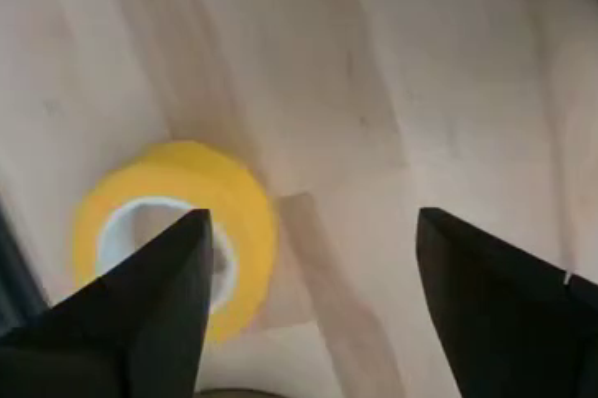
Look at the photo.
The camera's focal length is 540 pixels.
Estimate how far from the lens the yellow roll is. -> I'd estimate 153 mm.
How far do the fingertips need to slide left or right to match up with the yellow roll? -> Roughly 36 mm to the left for the yellow roll.
